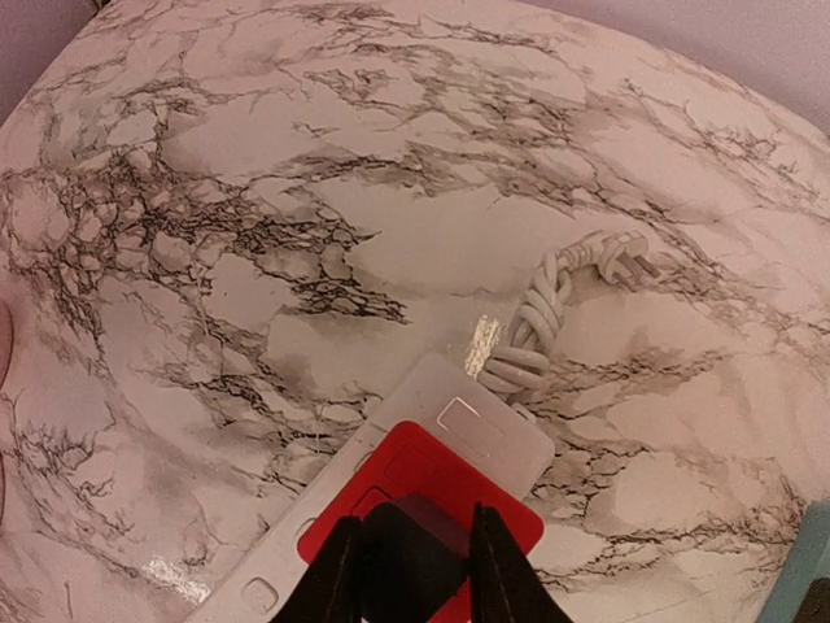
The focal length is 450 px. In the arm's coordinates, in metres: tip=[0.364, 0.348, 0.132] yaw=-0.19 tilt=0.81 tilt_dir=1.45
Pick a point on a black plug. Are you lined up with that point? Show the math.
Black plug: pixel (415, 552)
Spot straight below the gripper: (409, 534)
Offset right in the picture ~ 0.001 m
Offset up in the picture ~ -0.004 m
Picture right, in the arm's axes = (cos(yaw), sin(yaw)) = (cos(-0.19), sin(-0.19)) = (0.982, -0.189)
Picture up, in the arm's axes = (-sin(yaw), cos(yaw)) = (0.189, 0.982)
Move = offset right * picture right + offset up * picture up = 0.001 * (0.982, -0.189) + (-0.004) * (0.189, 0.982) = (0.000, -0.004) m
New position = tip + move = (0.364, 0.348) + (0.000, -0.004) = (0.364, 0.344) m
Distance to move = sqrt(0.000**2 + (-0.004)**2) = 0.004 m
Lined up (within 0.02 m)? 0.004 < 0.02, so yes
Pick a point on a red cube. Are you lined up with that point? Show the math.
Red cube: pixel (428, 474)
Spot straight below the gripper: (409, 534)
Offset right in the picture ~ 0.004 m
Offset up in the picture ~ 0.013 m
Picture right, in the arm's axes = (cos(yaw), sin(yaw)) = (cos(-0.19), sin(-0.19)) = (0.982, -0.189)
Picture up, in the arm's axes = (-sin(yaw), cos(yaw)) = (0.189, 0.982)
Move = offset right * picture right + offset up * picture up = 0.004 * (0.982, -0.189) + 0.013 * (0.189, 0.982) = (0.006, 0.012) m
New position = tip + move = (0.364, 0.348) + (0.006, 0.012) = (0.370, 0.360) m
Distance to move = sqrt(0.006**2 + 0.012**2) = 0.013 m
Lined up (within 0.02 m)? 0.013 < 0.02, so yes
